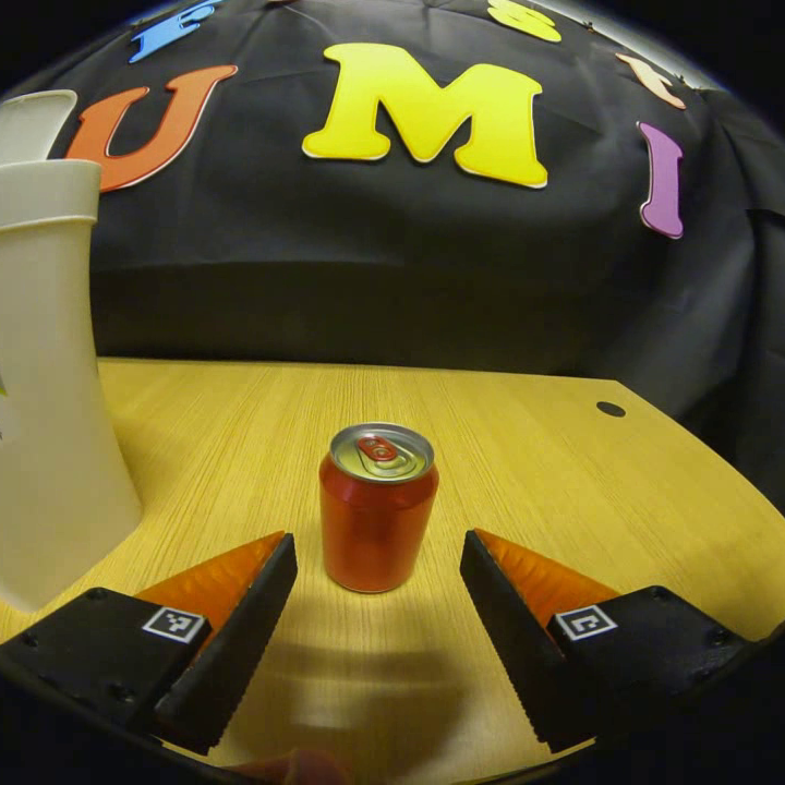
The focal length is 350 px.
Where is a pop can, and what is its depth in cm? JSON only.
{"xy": [379, 478], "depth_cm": 15.4}
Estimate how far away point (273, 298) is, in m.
0.463
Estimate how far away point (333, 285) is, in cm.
45.9
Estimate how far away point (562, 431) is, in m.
0.397
